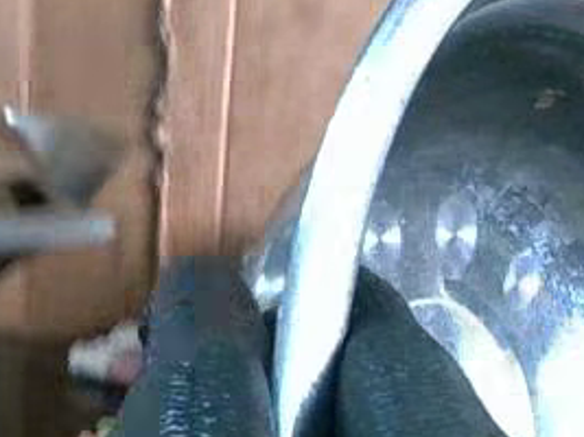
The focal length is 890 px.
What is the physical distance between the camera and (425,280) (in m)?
0.152

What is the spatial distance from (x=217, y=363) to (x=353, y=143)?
0.081 ft

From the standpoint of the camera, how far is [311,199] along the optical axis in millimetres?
80

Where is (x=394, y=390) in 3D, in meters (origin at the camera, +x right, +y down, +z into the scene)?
(0.008, 0.013, 0.070)

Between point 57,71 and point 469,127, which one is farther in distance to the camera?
point 57,71

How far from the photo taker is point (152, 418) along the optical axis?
0.065m

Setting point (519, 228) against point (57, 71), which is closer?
point (519, 228)

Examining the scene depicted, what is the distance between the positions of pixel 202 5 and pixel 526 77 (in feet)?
1.567

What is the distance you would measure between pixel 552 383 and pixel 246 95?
1.477 feet

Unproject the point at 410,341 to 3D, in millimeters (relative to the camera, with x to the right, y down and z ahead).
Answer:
(10, 10, 76)

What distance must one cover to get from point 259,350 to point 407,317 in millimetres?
15

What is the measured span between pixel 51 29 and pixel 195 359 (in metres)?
0.608

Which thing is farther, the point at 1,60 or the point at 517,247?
the point at 1,60

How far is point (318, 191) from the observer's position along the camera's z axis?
0.080m

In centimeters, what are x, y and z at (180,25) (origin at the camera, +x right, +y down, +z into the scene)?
(-7.7, -13.2, 60.3)

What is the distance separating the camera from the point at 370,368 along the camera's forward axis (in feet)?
0.240

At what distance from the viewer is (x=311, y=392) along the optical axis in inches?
2.95

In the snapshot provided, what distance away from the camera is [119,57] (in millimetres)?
625

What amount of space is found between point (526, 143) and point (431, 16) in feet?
0.239

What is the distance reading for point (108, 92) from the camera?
631 millimetres

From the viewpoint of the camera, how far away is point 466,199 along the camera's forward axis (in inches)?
6.08
